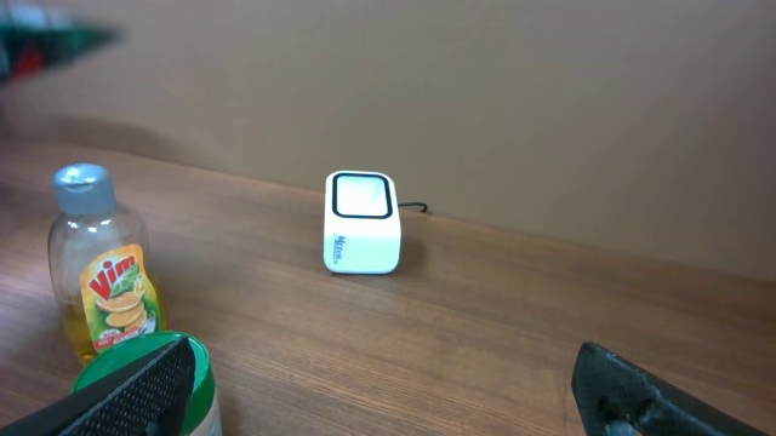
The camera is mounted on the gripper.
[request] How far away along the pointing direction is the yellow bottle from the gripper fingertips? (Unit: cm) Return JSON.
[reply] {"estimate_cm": 15.2}
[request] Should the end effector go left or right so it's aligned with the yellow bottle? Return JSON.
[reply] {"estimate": "left"}
